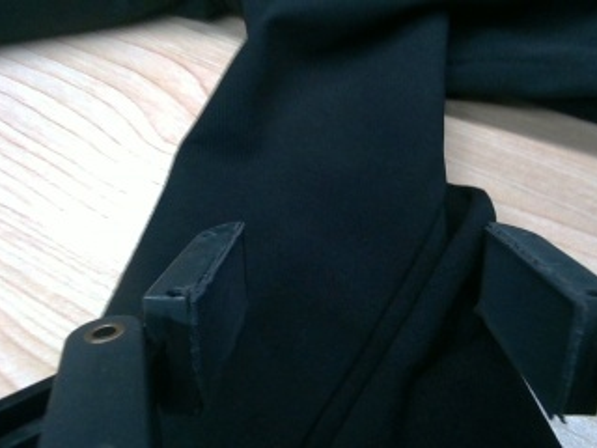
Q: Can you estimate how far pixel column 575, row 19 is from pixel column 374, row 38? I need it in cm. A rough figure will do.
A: approx. 8 cm
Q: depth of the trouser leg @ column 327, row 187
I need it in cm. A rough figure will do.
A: approx. 12 cm
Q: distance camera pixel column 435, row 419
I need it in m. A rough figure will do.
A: approx. 0.08 m
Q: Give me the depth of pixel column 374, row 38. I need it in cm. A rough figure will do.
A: approx. 16 cm
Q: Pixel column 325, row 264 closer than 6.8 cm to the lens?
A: no
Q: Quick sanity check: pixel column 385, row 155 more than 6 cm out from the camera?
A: yes
